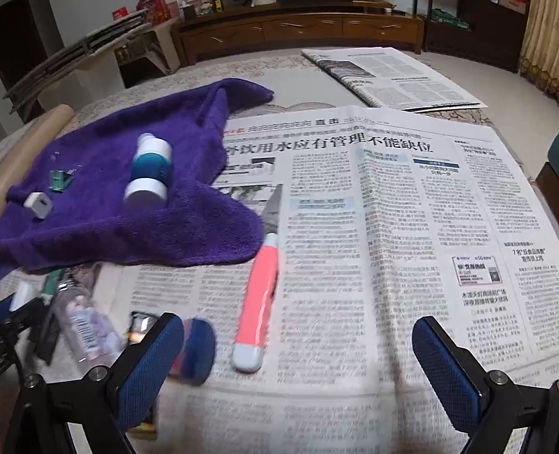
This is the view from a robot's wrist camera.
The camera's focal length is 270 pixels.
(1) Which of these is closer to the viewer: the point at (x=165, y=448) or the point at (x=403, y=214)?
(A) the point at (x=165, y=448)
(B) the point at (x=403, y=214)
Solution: A
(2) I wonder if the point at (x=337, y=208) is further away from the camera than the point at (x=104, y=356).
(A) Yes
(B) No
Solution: A
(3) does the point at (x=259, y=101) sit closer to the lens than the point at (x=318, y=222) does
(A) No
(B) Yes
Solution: A
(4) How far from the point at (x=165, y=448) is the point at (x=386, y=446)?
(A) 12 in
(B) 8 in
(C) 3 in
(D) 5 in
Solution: D
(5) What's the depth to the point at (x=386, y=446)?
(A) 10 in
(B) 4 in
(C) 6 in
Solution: B
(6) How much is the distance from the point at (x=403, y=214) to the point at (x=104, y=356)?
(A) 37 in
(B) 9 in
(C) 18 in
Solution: B
